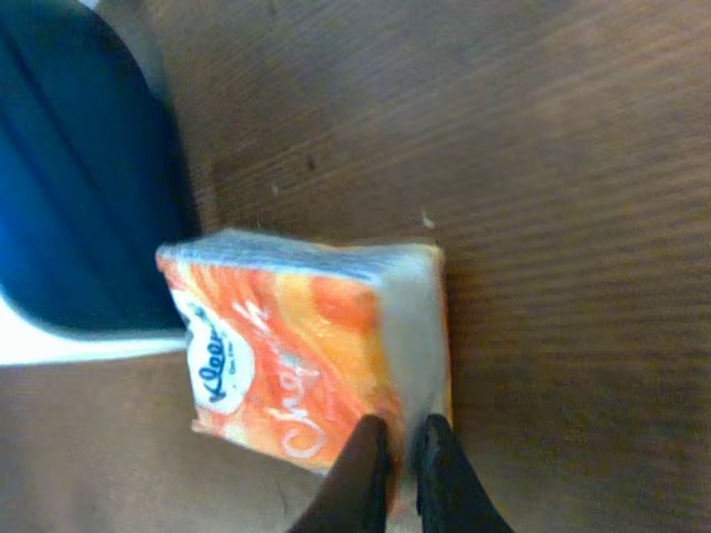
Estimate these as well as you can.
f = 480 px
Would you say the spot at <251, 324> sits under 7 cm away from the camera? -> no
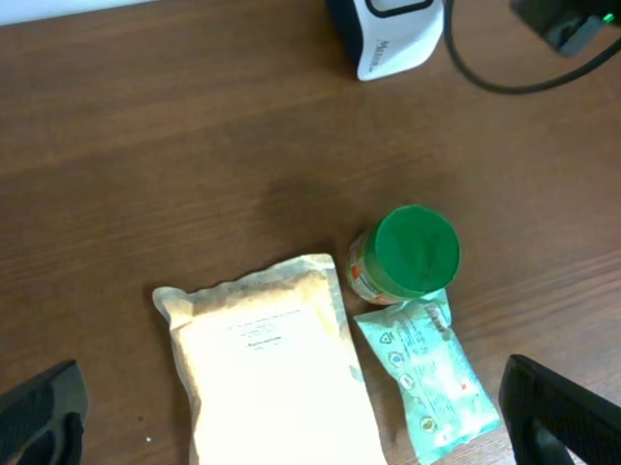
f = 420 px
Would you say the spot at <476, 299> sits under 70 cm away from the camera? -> yes
